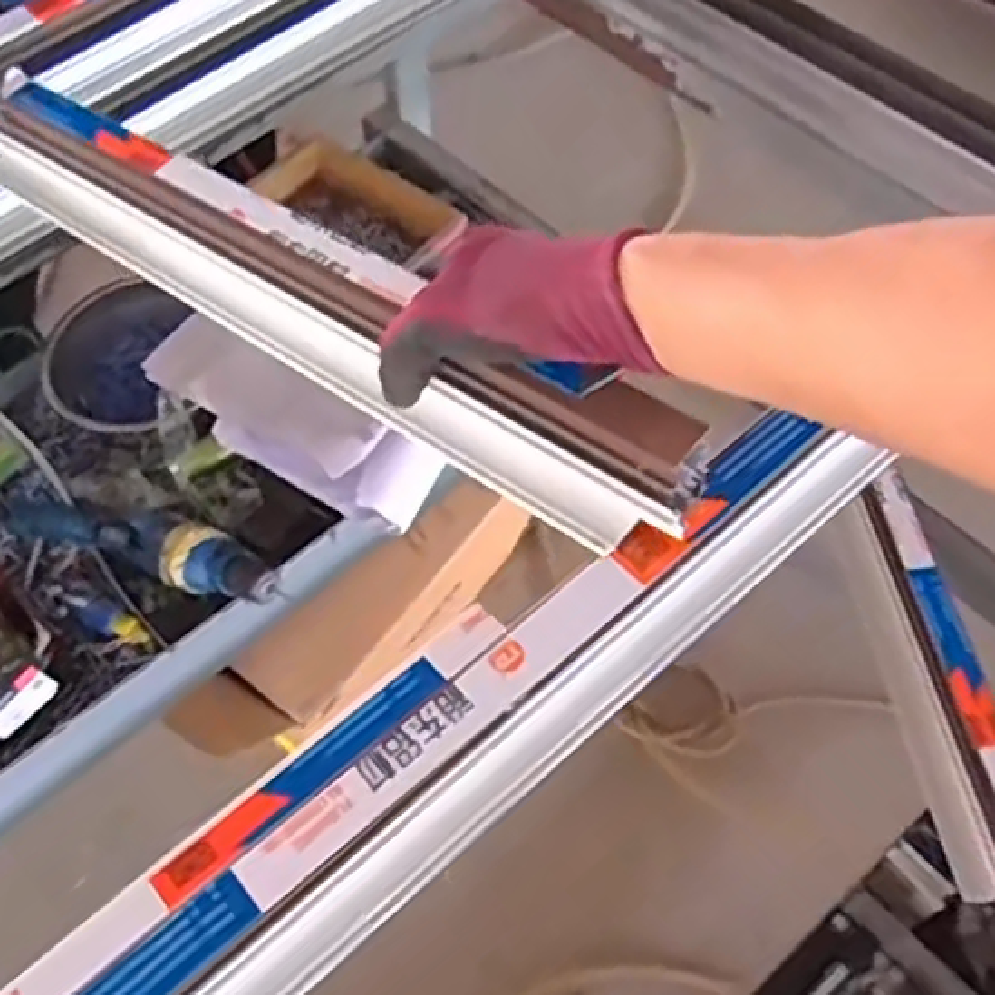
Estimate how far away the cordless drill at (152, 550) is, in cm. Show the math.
Edge pixels: (16, 498), (272, 590)
Physical size ~ 25.3 cm
Size in pixels = sqrt((272 - 16)**2 + (590 - 498)**2) = 272 px
Focal length ~ 1050 px
Distance = focal length * physical size / size in pixels = 1050 * 25.3 / 272 = 97.7 cm
